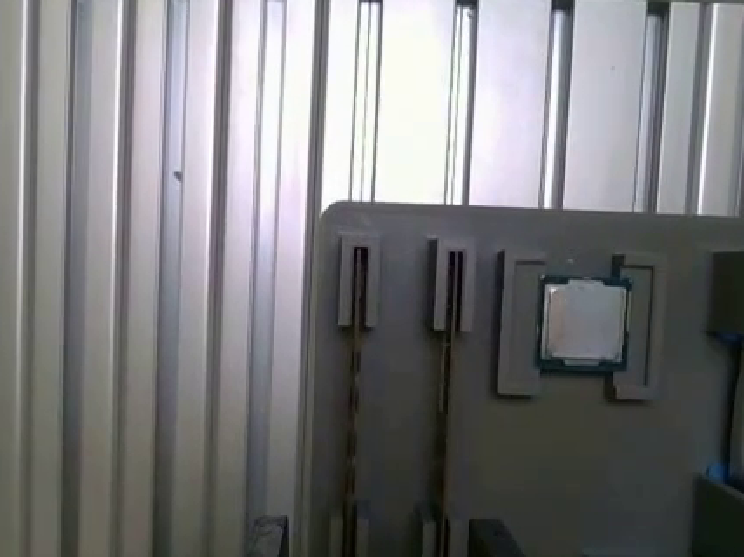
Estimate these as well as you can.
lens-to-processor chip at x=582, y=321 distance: 11 inches
